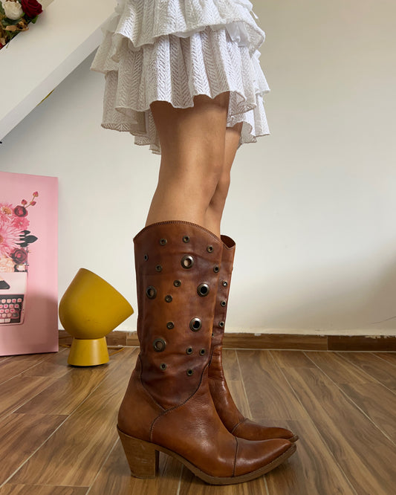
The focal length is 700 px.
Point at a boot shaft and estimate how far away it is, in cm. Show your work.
Location: (175, 306)
Edges: (171, 407), (178, 221)
Size in the image = sqrt((178 - 171)^2 + (407 - 221)^2) = 186 px
Actual size ≈ 28.8 cm
Depth = focal length * actual size / size in the image = 700 * 28.8 / 186 = 108.4 cm
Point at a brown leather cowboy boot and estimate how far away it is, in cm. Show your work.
Location: (182, 364)
Edges: (164, 221), (198, 476)
Size in the image = sqrt((198 - 164)^2 + (476 - 221)^2) = 257 px
Actual size ≈ 39.8 cm
Depth = focal length * actual size / size in the image = 700 * 39.8 / 257 = 108.4 cm
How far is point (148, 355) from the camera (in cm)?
110.3
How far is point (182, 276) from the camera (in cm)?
108.6
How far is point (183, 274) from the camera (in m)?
1.086
